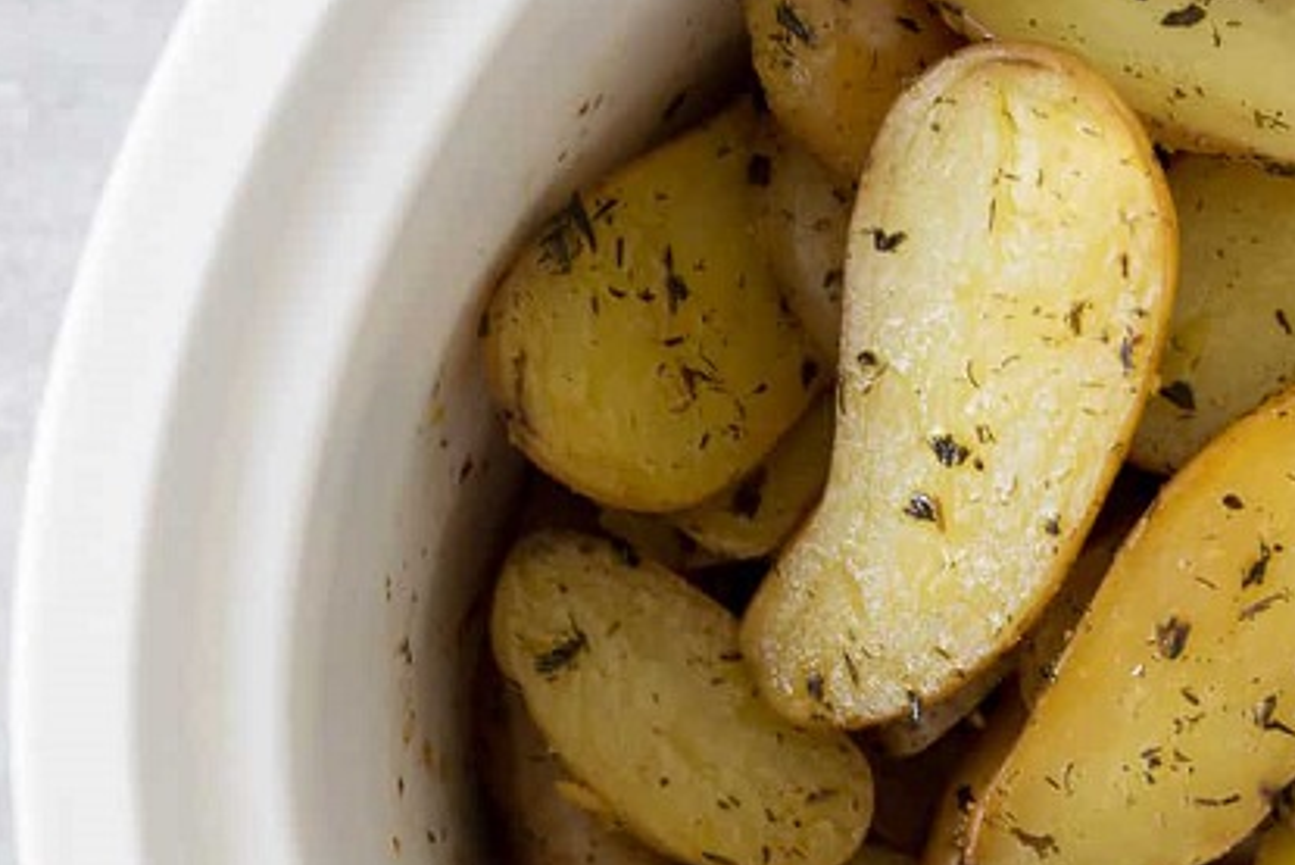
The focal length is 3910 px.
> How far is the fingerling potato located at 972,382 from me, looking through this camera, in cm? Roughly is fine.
approx. 40 centimeters
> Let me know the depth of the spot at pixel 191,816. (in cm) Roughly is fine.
approx. 39 centimeters
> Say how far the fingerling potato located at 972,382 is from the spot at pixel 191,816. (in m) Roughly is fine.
approx. 0.09 meters
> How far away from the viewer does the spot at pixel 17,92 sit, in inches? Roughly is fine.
approx. 20 inches
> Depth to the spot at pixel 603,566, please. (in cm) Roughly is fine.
approx. 43 centimeters
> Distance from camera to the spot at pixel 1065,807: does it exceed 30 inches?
no
